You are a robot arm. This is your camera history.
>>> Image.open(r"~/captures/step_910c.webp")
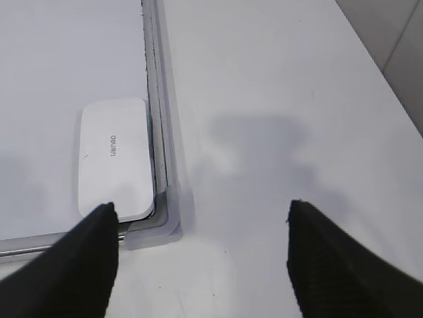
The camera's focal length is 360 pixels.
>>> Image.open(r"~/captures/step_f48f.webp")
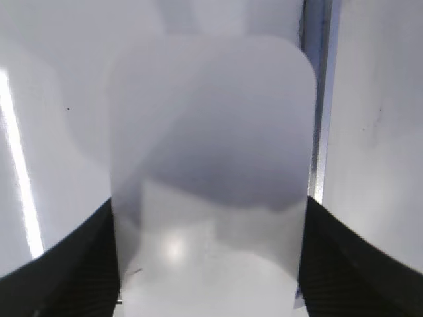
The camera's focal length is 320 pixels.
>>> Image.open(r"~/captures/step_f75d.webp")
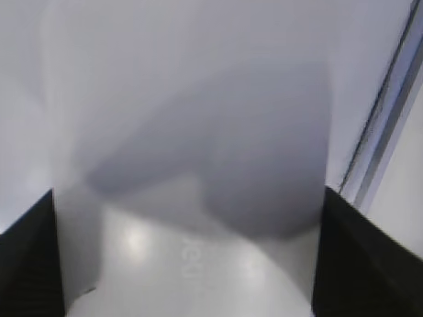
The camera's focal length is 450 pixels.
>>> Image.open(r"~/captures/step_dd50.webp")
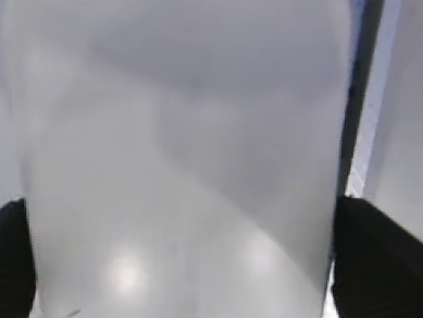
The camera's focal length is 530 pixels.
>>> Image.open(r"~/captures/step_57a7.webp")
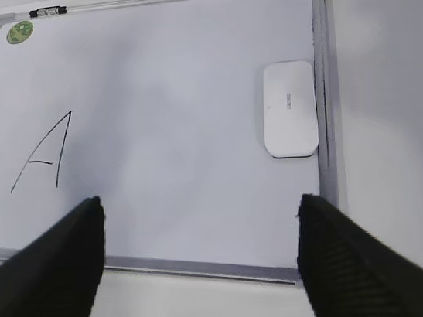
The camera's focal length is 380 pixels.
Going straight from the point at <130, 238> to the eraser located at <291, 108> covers 10.0 inches.
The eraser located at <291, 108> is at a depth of 18.1 inches.
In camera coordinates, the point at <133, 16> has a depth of 24.8 inches.
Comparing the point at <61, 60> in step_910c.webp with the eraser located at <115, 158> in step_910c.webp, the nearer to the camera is the eraser located at <115, 158> in step_910c.webp.
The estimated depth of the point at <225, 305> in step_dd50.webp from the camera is 4.6 inches.
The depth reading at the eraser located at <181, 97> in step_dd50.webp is 4.0 inches.
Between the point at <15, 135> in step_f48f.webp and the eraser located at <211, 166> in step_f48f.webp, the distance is 6.1 inches.
